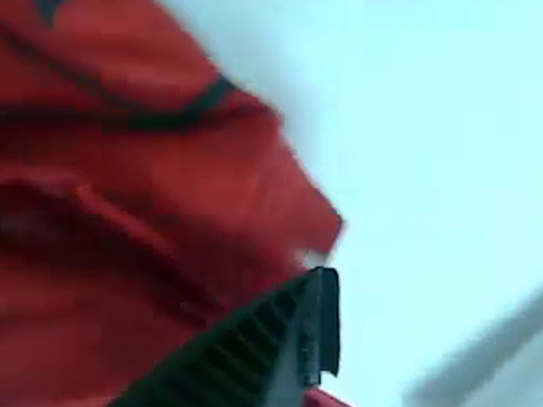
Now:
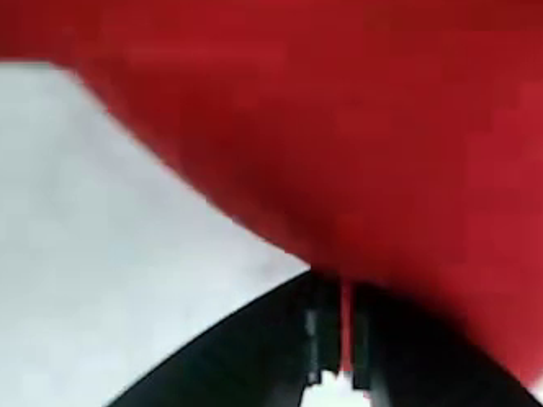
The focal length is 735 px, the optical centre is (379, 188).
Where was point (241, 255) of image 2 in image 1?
out of view
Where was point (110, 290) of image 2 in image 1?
out of view
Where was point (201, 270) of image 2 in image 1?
out of view
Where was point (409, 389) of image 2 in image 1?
on the gripper
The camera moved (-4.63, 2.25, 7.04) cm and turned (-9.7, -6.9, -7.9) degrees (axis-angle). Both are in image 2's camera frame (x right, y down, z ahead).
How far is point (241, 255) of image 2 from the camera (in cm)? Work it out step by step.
Match in image 1: out of view, so can't triangulate
Depth: about 14.2 cm
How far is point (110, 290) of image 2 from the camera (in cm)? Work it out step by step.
Match in image 1: out of view, so can't triangulate
Depth: about 14.4 cm
